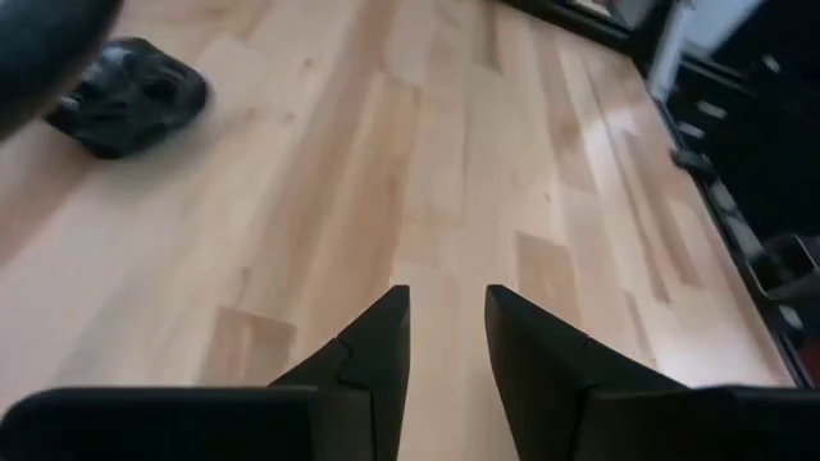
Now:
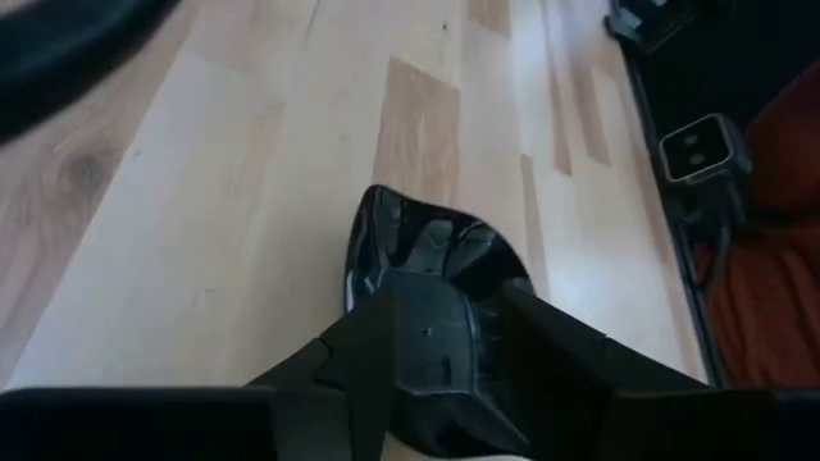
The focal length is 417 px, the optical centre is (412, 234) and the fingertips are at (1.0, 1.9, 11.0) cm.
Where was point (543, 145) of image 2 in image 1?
[640, 279]
